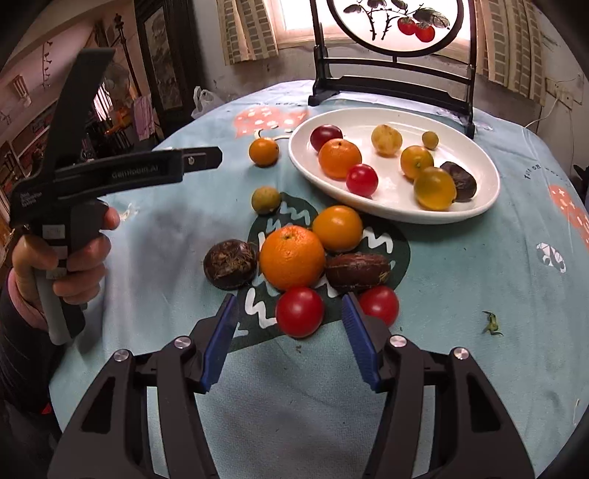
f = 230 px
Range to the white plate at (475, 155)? About 20.6 centimeters.
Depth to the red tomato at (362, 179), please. Somewhere near 18.3 centimeters.
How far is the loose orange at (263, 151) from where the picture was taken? Roughly 26.5 centimeters.
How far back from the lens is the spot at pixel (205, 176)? Somewhere near 28.5 centimeters.
